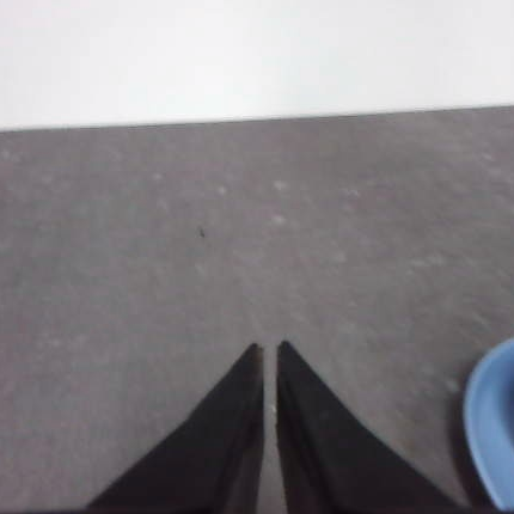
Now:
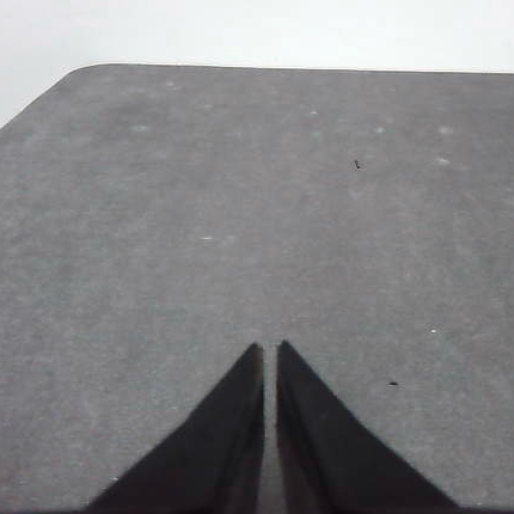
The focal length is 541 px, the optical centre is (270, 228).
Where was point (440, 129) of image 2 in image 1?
[276, 184]
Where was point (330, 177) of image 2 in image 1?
[177, 251]
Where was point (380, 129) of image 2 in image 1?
[222, 190]
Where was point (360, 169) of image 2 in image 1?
[205, 238]
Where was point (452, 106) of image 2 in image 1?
[286, 157]
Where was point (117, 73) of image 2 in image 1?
out of view
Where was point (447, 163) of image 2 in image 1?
[282, 221]
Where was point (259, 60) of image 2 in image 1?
[100, 119]
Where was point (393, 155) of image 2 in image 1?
[235, 219]
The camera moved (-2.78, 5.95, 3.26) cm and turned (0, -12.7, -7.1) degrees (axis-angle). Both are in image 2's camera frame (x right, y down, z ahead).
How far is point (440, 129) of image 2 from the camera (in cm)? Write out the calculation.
In image 1: (276, 184)
Lens distortion: small
With the camera's turn undone = (276, 184) rotated by (0, 12.7, 7.1) degrees = (404, 191)
Parallax in y = 191 − 129 = 62 px
Pixels from centre = 191 − 228 = -37 px
Depth = (focal length × move down − pixels from centre × move ahead) ÷ parallax = (541 × 5.95 − (-37) × 3.26) ÷ 62 = (3218.95 − (-120.62)) ÷ 62 = 3339.57 ÷ 62 = 53.9 cm
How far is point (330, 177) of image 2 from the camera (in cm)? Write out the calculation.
In image 1: (177, 251)
Lens distortion: small
With the camera's turn undone = (177, 251) rotated by (0, 12.7, 7.1) degrees = (295, 247)
Parallax in y = 247 − 177 = 70 px
Pixels from centre = 247 − 228 = 19 px
Depth = (focal length × move down − pixels from centre × move ahead) ÷ parallax = (541 × 5.95 − 19 × 3.26) ÷ 70 = (3218.95 − 61.94) ÷ 70 = 3157.01 ÷ 70 = 45.1 cm
